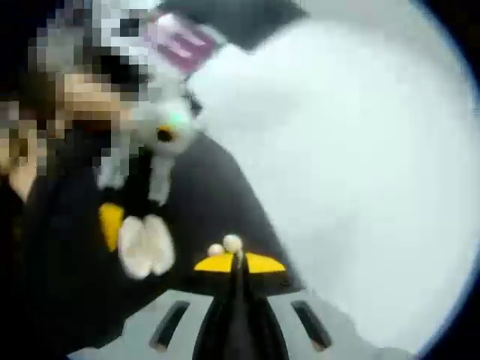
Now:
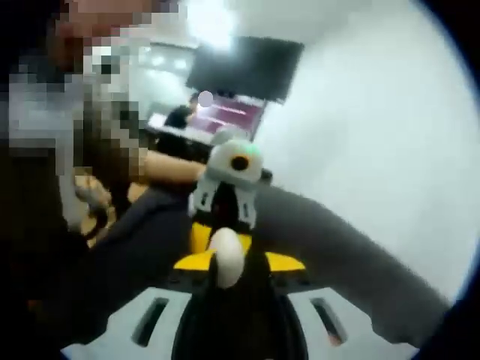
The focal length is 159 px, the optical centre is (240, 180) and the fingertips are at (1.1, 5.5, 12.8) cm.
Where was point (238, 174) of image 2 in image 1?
[165, 145]
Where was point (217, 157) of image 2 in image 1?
[146, 123]
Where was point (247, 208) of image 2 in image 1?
[162, 181]
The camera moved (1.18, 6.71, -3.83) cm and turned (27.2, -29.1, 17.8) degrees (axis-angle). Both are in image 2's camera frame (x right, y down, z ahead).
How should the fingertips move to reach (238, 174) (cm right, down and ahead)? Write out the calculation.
In image 1: (165, 145)
Lens distortion: small
Without the rotation = (165, 145) rotated by (-27.2, 29.1, -17.8) degrees = (255, 233)
Parallax in y = 233 - 174 = 59 px
Pixels from centre = 233 - 180 = 53 px
Depth = (focal length * move down - pixels from centre * move ahead) / parallax = (159 * 6.71 - 53 * (-3.83)) / 59 = (1066.89 - (-202.99)) / 59 = 1269.88 / 59 = 21.5 cm
Right of the camera = (x - centre x) * depth / focal length = (238 - 240) * 21.5 / 159 = -0.3 cm
Down from the camera = (y - centre y) * depth / focal length = (174 - 180) * 21.5 / 159 = -0.8 cm
Offset = (right, down, depth) - fingertips = (-0.3, -0.8, 21.5) - (1.1, 5.5, 12.8) = (-1.4, -6.3, 8.7) cm
Is that point where the fingertips would close? no
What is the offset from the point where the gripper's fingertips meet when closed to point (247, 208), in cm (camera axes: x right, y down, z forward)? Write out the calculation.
In image 1: (162, 181)
Lens distortion: small
Without the rotation = (162, 181) rotated by (-27.2, 29.1, -17.8) degrees = (261, 272)
Parallax in y = 272 - 208 = 64 px
Pixels from centre = 272 - 180 = 92 px
Depth = (focal length * move down - pixels from centre * move ahead) / parallax = (159 * 6.71 - 92 * (-3.83)) / 64 = (1066.89 - (-352.36)) / 64 = 1419.25 / 64 = 22.2 cm
Right of the camera = (x - centre x) * depth / focal length = (247 - 240) * 22.2 / 159 = 1.0 cm
Down from the camera = (y - centre y) * depth / focal length = (208 - 180) * 22.2 / 159 = 3.9 cm
Offset = (right, down, depth) - fingertips = (1.0, 3.9, 22.2) - (1.1, 5.5, 12.8) = (-0.1, -1.6, 9.4) cm
Is that point where the fingertips would close? no
